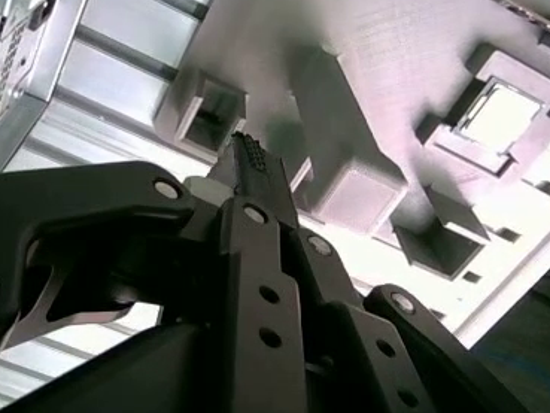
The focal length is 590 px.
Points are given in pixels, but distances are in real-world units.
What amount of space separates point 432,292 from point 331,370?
14.20 inches

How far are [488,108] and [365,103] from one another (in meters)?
0.067

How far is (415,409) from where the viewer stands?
0.087 m

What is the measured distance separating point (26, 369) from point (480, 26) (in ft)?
1.322

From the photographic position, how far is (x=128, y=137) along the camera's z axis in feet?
1.181

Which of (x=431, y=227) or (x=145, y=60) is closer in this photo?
(x=145, y=60)

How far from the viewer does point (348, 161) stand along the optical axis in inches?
8.46

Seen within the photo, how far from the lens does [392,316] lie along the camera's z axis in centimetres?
12.3

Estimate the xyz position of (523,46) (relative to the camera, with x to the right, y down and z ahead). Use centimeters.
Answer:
(13.6, -8.8, 34.3)

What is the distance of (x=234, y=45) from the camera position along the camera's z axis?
331 millimetres

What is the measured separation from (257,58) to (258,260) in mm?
247

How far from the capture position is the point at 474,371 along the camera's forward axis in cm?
11.5

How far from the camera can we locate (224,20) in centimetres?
32.3

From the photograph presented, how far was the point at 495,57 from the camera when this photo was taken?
0.332 metres

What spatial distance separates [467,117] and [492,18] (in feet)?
0.177

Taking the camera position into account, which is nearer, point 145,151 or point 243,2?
point 243,2

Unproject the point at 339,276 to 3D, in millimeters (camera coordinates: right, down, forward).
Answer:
(13, 15, 125)

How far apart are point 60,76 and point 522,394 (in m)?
1.783

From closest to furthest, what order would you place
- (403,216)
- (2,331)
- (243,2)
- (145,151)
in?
(2,331) < (243,2) < (145,151) < (403,216)

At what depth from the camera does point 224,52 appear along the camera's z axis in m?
0.332

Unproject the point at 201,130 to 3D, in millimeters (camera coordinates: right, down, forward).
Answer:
(-41, -42, 328)

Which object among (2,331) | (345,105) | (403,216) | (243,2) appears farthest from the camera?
(403,216)

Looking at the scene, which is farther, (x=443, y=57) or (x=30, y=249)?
(x=443, y=57)
